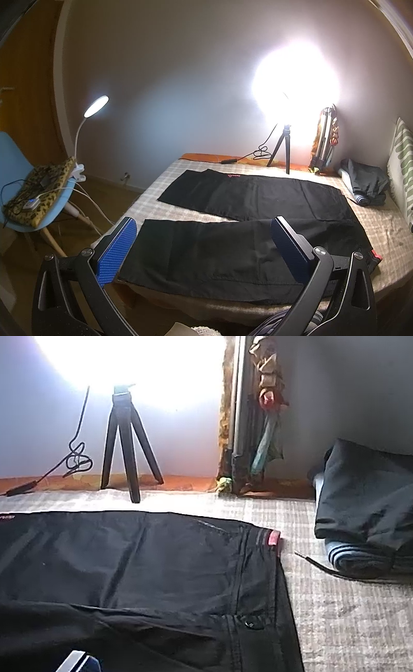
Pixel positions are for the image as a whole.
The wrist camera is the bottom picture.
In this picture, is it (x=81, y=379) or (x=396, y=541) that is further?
(x=81, y=379)

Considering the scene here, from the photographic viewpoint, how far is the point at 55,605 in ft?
1.29

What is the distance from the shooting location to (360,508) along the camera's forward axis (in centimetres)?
48.4

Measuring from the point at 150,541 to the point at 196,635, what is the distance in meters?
0.20

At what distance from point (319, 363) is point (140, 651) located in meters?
0.54

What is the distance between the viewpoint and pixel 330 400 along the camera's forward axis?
0.66m

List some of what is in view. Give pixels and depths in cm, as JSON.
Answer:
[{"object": "small tripod", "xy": [126, 456], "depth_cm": 66.7}]

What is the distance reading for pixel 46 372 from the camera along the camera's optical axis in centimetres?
69.9

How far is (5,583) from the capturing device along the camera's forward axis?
18.51 inches

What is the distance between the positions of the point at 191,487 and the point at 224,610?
1.037 feet

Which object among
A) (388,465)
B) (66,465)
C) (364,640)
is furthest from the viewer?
(66,465)

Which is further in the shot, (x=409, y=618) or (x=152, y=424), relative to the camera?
(x=152, y=424)

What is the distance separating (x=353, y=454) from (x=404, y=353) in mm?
226

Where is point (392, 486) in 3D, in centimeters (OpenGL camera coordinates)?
(25.6, 2.8, -50.5)

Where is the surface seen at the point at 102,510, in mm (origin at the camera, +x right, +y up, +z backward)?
(-171, -8, -637)

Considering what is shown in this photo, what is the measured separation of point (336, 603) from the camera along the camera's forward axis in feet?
1.37

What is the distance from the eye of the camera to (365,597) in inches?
16.58

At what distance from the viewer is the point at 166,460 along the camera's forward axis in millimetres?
749
